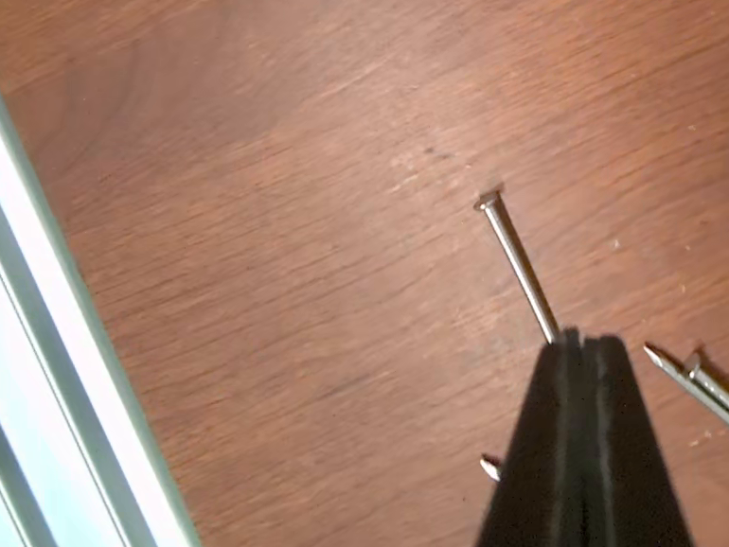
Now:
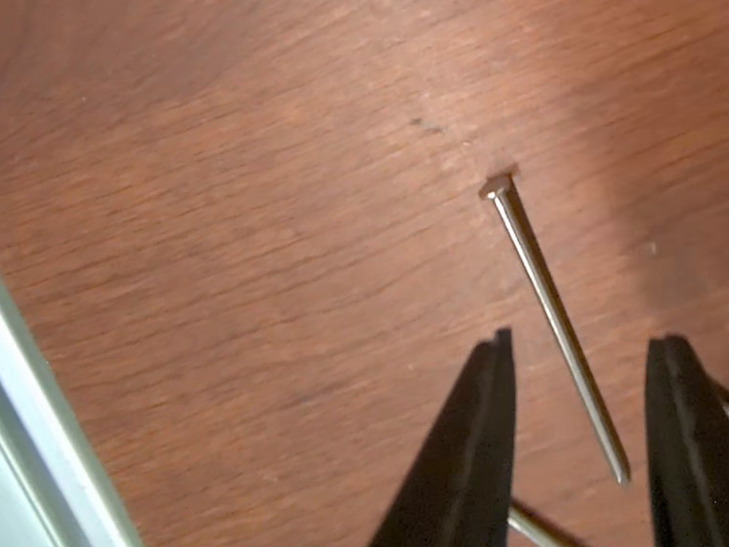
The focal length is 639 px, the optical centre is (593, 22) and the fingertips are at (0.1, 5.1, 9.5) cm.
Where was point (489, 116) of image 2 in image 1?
[486, 144]
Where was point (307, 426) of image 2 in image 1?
[339, 414]
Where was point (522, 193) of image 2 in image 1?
[509, 205]
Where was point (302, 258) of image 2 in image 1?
[338, 267]
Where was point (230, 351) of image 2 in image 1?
[277, 351]
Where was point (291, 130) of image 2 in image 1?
[331, 161]
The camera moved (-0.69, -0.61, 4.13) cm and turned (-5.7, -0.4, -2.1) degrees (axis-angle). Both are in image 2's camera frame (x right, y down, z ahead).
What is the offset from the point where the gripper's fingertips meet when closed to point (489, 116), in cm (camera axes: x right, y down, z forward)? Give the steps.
Match in image 1: (486, 144)
Lens distortion: small, but non-square pixels can throw off triangulation
Estimated depth: about 13.1 cm
Right of the camera = (x - centre x) * depth / focal length = (489 - 593) * 13.1 / 639 = -2.1 cm
Down from the camera = (y - centre y) * depth / focal length = (116 - 22) * 13.1 / 639 = 1.9 cm
From the fingertips = (right, down, depth) - fingertips = (-2.1, 1.9, 13.1) - (0.1, 5.1, 9.5) = (-2.2, -3.2, 3.6) cm
Between the fingers? no
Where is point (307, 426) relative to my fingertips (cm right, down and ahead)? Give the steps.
Match in image 1: (339, 414)
Lens distortion: small
With the camera's turn undone = (339, 414) rotated by (5.7, 0.4, 2.1) degrees = (345, 322)
Shift in y = 322 - 426 = -104 px
Pixels from centre = 322 - 22 = 300 px
Depth = (focal length * move down - pixels from centre * move ahead) / shift = (639 * (-0.61) - 300 * 4.13) / (-104) = (-389.79 - 1239) / (-104) = -1628.79 / (-104) = 15.7 cm
Right of the camera: about -7.0 cm
Down from the camera: about 9.3 cm
From the fingertips = (right, down, depth) - fingertips = (-7.0, 9.3, 15.7) - (0.1, 5.1, 9.5) = (-7.1, 4.2, 6.2) cm
Between the fingers? no
